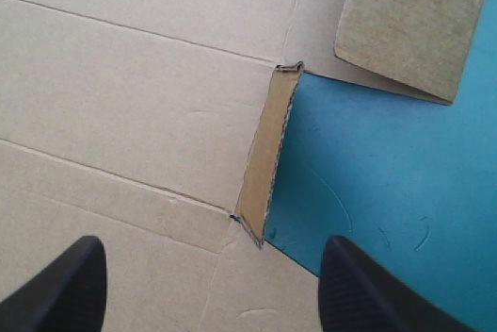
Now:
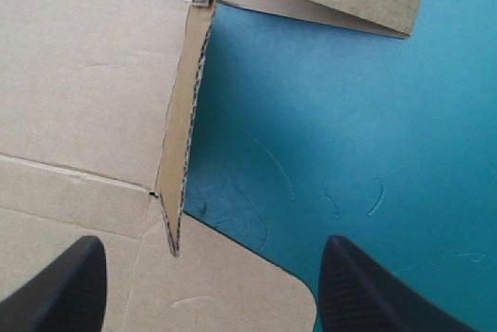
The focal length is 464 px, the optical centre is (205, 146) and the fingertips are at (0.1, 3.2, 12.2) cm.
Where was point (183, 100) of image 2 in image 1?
[269, 137]
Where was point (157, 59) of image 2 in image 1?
[245, 110]
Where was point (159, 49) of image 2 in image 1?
[247, 102]
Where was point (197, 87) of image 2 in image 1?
[284, 125]
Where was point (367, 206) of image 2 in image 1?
[415, 242]
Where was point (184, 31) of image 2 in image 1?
[267, 89]
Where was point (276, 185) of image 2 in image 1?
[336, 218]
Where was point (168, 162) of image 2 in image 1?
[250, 186]
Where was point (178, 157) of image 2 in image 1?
[263, 177]
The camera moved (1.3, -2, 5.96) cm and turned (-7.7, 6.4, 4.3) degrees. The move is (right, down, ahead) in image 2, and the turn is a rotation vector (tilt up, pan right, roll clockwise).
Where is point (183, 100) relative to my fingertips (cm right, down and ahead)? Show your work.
In image 1: (269, 137)
Lens distortion: small
With the camera's turn undone = (269, 137) rotated by (7.7, -6.4, -4.3) degrees = (214, 72)
Disparity in x = 214 - 183 = 31 px
Pixels from centre = 214 - 205 = 9 px
Depth = (focal length * move right - pixels from centre * move ahead) / disparity = (464 * 1.3 - 9 * 5.96) / 31 = (603.2 - 53.64) / 31 = 549.56 / 31 = 17.7 cm
Right of the camera = (x - centre x) * depth / focal length = (183 - 205) * 17.7 / 464 = -0.8 cm
Down from the camera = (y - centre y) * depth / focal length = (100 - 146) * 17.7 / 464 = -1.8 cm
From the fingertips = (right, down, depth) - fingertips = (-0.8, -1.8, 17.7) - (0.1, 3.2, 12.2) = (-0.9, -5.0, 5.5) cm
Between the fingers? no
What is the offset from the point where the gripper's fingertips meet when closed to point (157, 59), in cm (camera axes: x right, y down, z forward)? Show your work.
In image 1: (245, 110)
Lens distortion: small
With the camera's turn undone = (245, 110) rotated by (7.7, -6.4, -4.3) degrees = (188, 45)
Disparity in x = 188 - 157 = 31 px
Pixels from centre = 188 - 205 = -17 px
Depth = (focal length * move right - pixels from centre * move ahead) / disparity = (464 * 1.3 - (-17) * 5.96) / 31 = (603.2 - (-101.32)) / 31 = 704.52 / 31 = 22.7 cm
Right of the camera = (x - centre x) * depth / focal length = (157 - 205) * 22.7 / 464 = -2.3 cm
Down from the camera = (y - centre y) * depth / focal length = (59 - 146) * 22.7 / 464 = -4.3 cm
From the fingertips = (right, down, depth) - fingertips = (-2.3, -4.3, 22.7) - (0.1, 3.2, 12.2) = (-2.4, -7.5, 10.5) cm
Between the fingers? no
